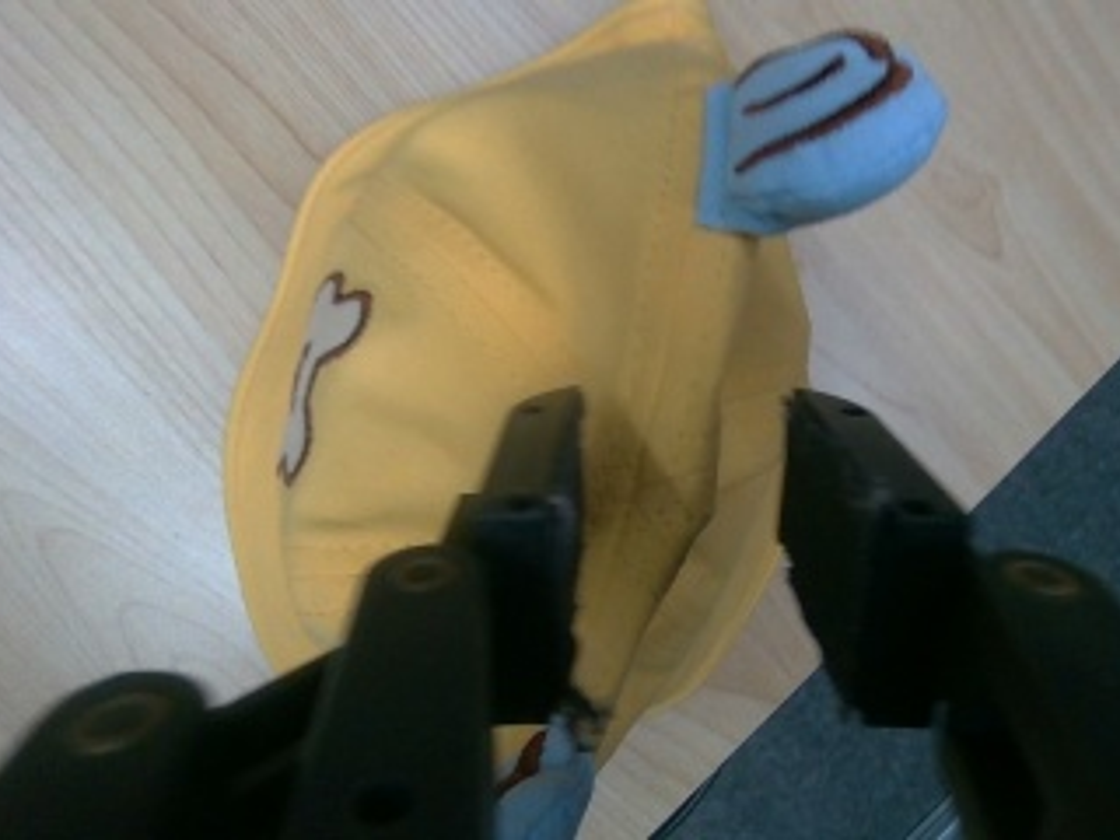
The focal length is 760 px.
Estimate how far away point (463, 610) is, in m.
0.065
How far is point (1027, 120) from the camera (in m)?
0.273
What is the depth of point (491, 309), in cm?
13.6
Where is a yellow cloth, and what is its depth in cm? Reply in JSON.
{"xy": [509, 271], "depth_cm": 13.5}
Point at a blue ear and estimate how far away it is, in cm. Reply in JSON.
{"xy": [824, 127], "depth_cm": 11.2}
